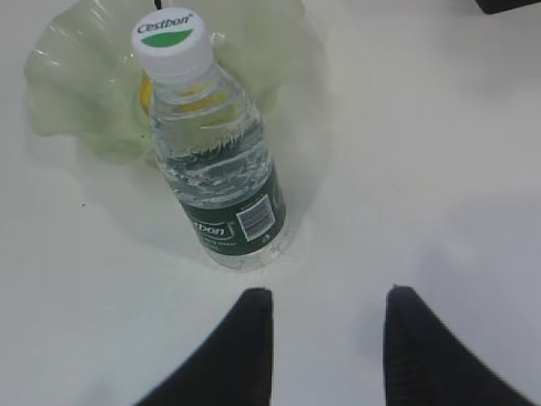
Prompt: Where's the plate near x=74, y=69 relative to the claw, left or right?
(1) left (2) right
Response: 1

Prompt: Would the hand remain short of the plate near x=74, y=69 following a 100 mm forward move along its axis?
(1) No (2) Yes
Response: 2

